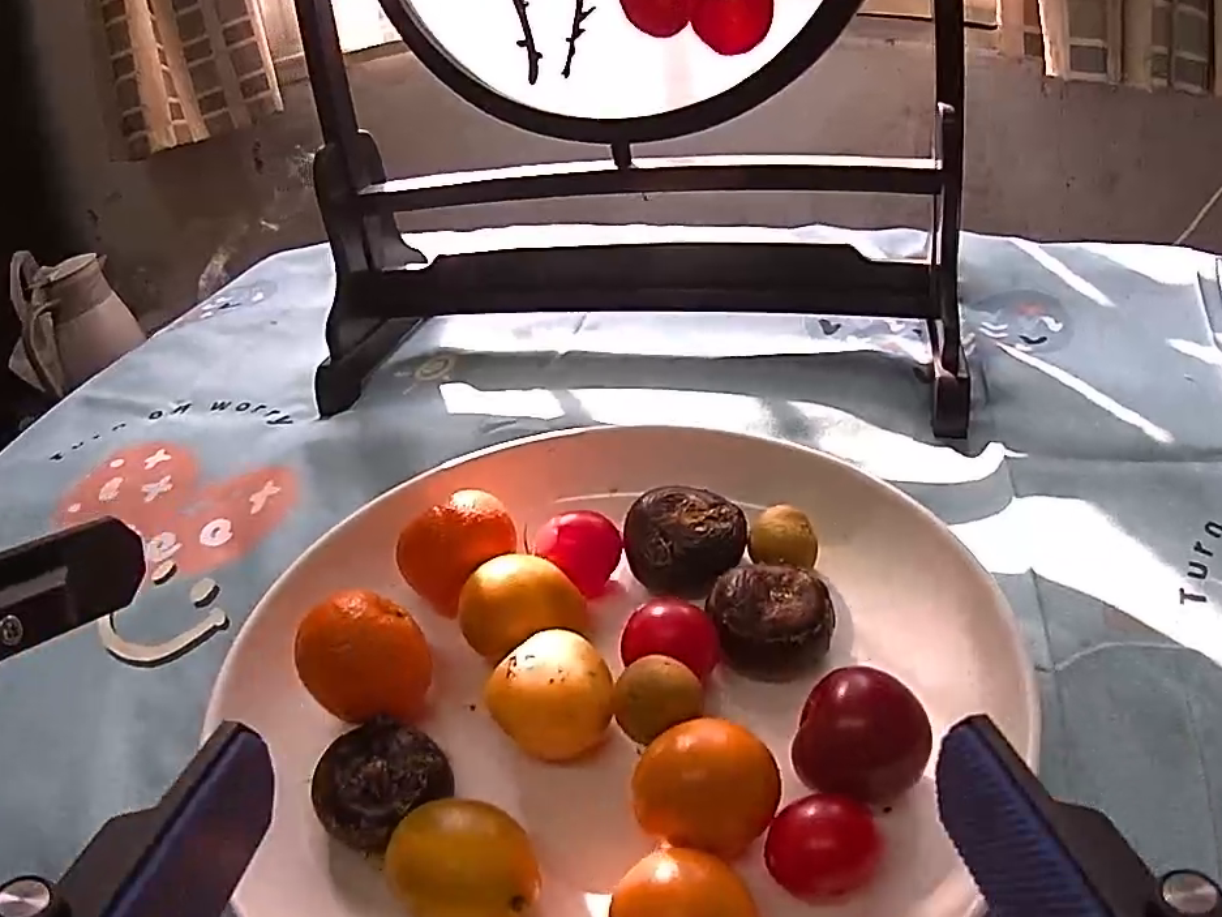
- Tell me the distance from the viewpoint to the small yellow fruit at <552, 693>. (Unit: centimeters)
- approx. 22.4 cm
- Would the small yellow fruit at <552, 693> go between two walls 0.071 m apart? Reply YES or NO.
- YES
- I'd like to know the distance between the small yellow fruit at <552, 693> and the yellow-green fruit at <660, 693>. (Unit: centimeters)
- approx. 3.1 cm
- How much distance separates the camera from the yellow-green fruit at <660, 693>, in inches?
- approx. 8.7 in
